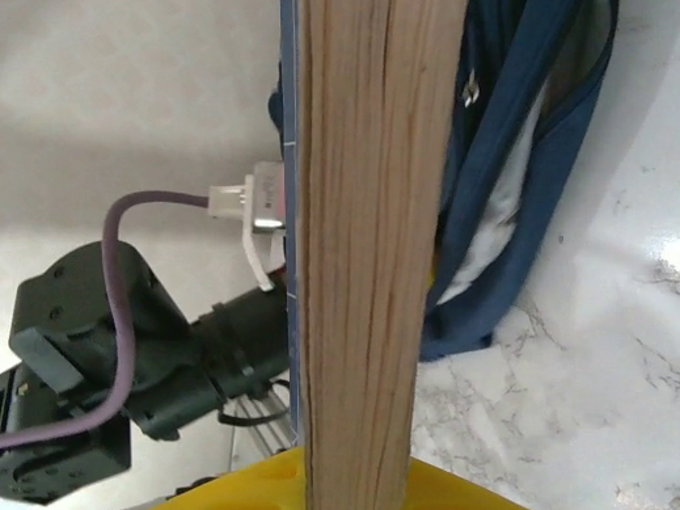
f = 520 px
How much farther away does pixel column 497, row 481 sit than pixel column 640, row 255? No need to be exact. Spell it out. Seven centimetres
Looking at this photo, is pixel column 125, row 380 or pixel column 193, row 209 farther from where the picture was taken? Pixel column 193, row 209
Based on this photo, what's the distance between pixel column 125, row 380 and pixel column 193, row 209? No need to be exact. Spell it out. Fifty-two centimetres
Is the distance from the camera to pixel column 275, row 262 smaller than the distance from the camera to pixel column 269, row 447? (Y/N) Y
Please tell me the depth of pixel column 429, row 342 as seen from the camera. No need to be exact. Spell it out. Thirty-four centimetres
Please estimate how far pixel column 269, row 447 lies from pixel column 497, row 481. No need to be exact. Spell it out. Forty-three centimetres
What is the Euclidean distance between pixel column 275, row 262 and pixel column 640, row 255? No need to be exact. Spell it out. Twenty centimetres
